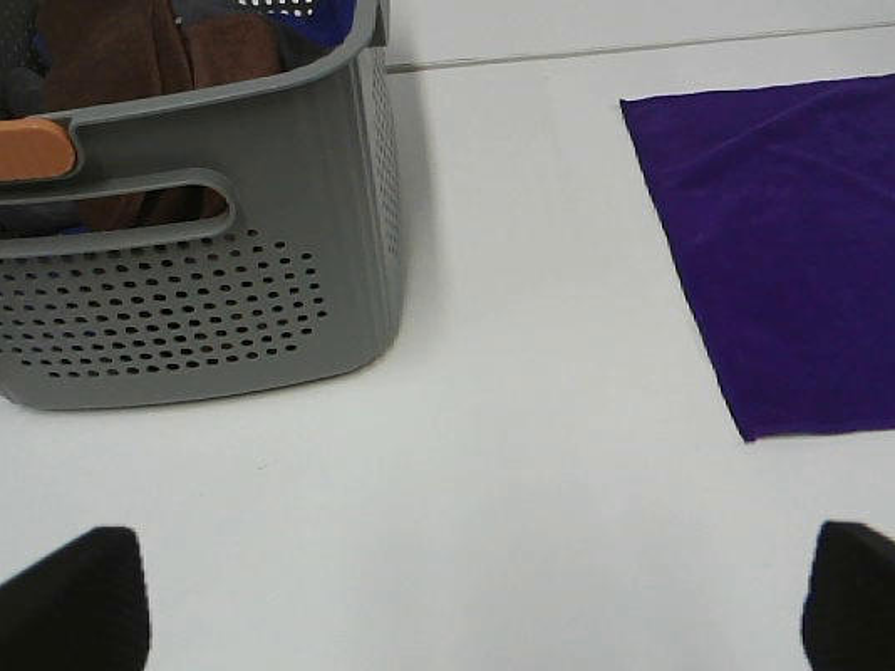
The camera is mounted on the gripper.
the basket at pixel column 181, row 270 left-right offset:
13.6 cm to the left.
